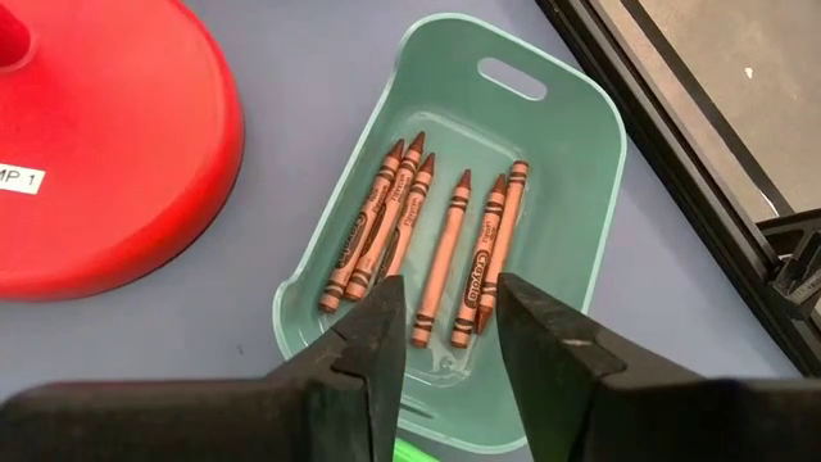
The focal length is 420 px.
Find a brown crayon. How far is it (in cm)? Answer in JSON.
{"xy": [438, 276], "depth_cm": 19.8}
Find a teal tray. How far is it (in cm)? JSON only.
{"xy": [491, 123], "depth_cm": 21.8}
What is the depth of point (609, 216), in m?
0.164
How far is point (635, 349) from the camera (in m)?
0.067
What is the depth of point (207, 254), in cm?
18.5
